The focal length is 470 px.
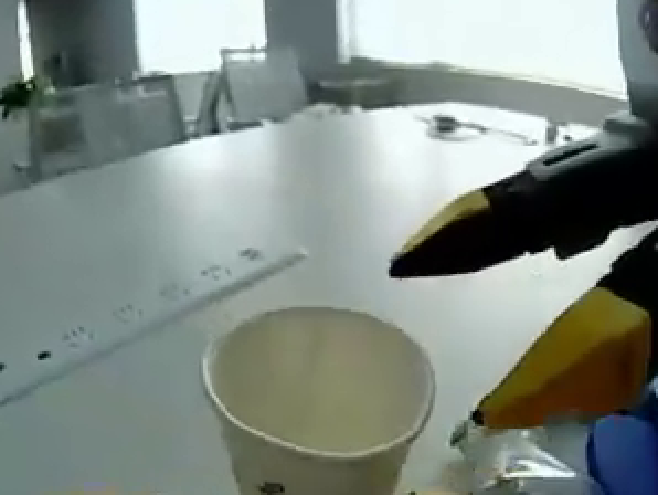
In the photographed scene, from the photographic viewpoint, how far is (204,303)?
12.99 inches

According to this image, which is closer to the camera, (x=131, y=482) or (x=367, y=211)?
(x=131, y=482)

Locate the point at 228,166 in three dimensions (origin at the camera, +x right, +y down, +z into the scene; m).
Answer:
(-0.156, -0.130, 0.727)

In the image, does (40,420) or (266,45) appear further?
(266,45)

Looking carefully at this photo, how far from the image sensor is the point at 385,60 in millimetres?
2508

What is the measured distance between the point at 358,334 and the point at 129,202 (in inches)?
19.79

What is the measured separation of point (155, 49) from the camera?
3.741 metres

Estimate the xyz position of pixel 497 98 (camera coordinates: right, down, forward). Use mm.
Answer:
(847, -749, 2151)

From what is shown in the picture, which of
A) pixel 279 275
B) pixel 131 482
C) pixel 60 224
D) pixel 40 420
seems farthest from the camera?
pixel 60 224

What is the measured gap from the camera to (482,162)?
777 mm

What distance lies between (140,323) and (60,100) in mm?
1836

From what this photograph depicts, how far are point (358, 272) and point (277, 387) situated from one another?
221mm

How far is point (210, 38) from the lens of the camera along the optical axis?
3337 mm

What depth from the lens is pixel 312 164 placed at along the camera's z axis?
725 mm

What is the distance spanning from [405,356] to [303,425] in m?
0.048

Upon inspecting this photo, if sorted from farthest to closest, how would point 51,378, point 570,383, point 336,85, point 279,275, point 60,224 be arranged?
point 336,85, point 60,224, point 279,275, point 51,378, point 570,383

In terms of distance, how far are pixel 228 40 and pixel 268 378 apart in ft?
11.664

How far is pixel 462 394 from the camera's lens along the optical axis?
24.1 cm

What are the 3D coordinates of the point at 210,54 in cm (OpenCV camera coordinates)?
(-88.2, -154.5, 339.9)

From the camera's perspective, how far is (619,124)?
16.7 cm

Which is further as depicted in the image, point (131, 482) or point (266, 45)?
point (266, 45)

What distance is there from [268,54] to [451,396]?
7.055ft

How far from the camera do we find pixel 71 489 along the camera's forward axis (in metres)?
0.169
